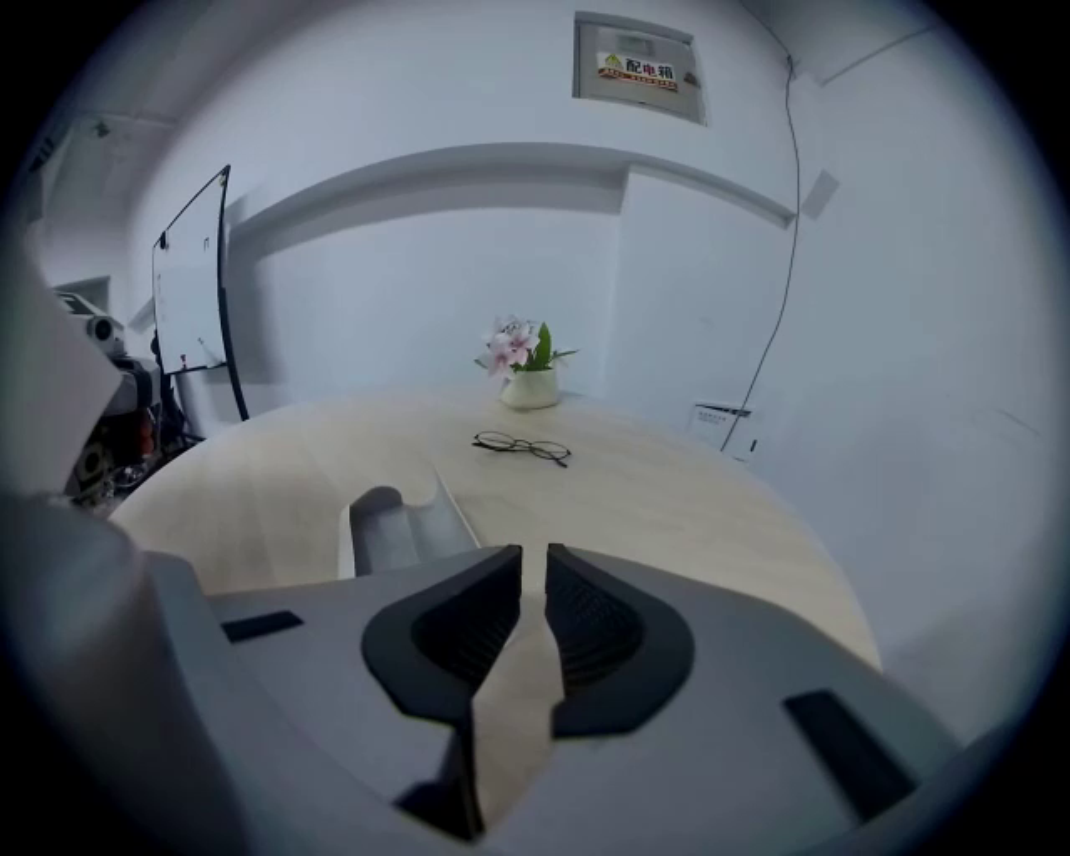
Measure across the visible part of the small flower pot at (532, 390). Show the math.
True size ≈ 12.5 cm
Edges: (500, 393), (558, 387)
Size in pixels = √((558 - 500)² + (393 - 387)²) = 58 px
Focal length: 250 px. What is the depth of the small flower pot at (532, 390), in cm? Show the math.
Depth = focal length · true size / size in pixels = 250 · 12.5 / 58 = 53.9 cm
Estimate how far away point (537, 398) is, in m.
0.516
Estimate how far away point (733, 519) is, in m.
0.235
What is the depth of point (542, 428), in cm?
43.4
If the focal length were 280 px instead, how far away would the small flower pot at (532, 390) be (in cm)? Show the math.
Depth = focal length · true size / size in pixels = 280 · 12.5 / 58 = 60.3 cm
